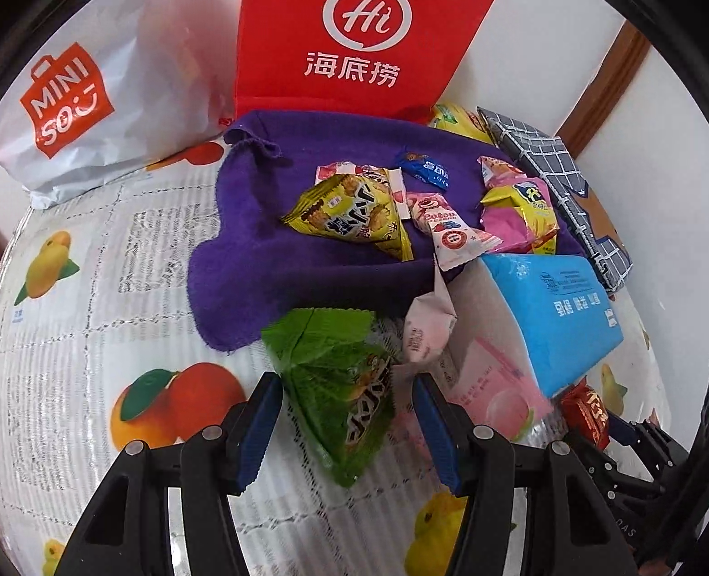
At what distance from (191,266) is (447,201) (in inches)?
9.10

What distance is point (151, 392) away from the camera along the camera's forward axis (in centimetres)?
10.9

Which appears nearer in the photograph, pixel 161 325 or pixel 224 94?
pixel 161 325

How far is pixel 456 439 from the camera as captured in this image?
0.228 feet

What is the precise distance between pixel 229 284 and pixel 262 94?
0.22 meters

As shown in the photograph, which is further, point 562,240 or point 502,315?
point 562,240

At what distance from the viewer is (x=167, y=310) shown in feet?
0.45

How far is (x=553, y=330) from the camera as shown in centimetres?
12.1

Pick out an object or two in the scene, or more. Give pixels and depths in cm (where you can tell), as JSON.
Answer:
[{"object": "green triangular snack packet", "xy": [339, 391], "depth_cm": 10.3}, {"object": "fruit-print tablecloth", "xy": [103, 310]}]

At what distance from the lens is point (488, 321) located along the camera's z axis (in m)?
0.13

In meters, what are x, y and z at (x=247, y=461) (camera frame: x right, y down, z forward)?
(-0.031, 0.050, 0.065)

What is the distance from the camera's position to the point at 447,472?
0.07 metres

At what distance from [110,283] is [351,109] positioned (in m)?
0.28

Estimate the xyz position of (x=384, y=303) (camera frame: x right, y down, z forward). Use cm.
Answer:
(1.6, 0.8, 15.1)

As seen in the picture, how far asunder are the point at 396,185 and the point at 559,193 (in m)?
0.24

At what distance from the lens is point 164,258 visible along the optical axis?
154mm

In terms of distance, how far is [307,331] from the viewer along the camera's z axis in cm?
11.1

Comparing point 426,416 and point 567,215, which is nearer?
point 426,416
